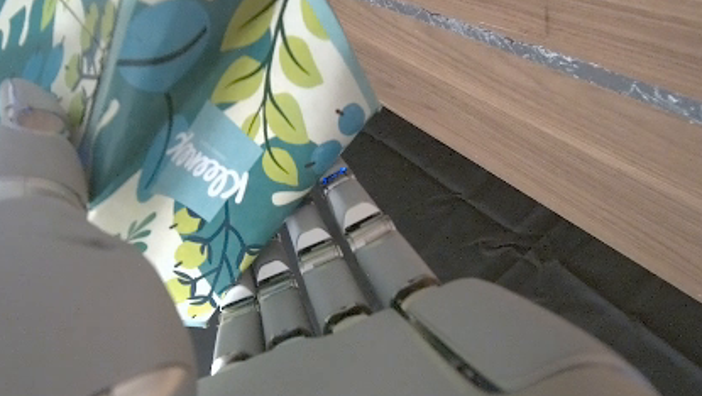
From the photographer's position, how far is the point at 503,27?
0.35 metres

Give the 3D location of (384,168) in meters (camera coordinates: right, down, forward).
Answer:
(0.050, -0.043, 0.673)

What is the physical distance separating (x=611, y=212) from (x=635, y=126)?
0.464 ft

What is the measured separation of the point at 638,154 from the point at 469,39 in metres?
0.16

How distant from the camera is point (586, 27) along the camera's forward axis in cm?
29.0

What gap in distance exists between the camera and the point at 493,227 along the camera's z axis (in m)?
0.57

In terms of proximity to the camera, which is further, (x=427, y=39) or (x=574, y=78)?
(x=427, y=39)

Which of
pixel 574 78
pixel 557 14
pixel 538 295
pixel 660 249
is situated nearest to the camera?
pixel 557 14

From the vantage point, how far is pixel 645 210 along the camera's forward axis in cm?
40.2

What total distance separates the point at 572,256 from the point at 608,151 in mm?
185

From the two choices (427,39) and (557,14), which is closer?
(557,14)

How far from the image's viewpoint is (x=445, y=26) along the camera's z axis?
399mm

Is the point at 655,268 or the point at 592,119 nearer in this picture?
the point at 592,119

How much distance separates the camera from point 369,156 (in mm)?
695

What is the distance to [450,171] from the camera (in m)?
0.62

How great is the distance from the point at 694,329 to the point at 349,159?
47.7 cm

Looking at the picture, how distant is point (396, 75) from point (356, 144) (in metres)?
0.17

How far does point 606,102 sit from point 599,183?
0.12m

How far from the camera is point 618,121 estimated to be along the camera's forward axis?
0.34 meters

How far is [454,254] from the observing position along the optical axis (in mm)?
570

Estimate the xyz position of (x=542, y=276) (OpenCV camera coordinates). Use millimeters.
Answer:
(232, 94, 520)

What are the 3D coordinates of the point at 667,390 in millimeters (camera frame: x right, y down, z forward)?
(316, 184, 436)

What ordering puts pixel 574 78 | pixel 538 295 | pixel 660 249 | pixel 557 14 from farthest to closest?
1. pixel 538 295
2. pixel 660 249
3. pixel 574 78
4. pixel 557 14
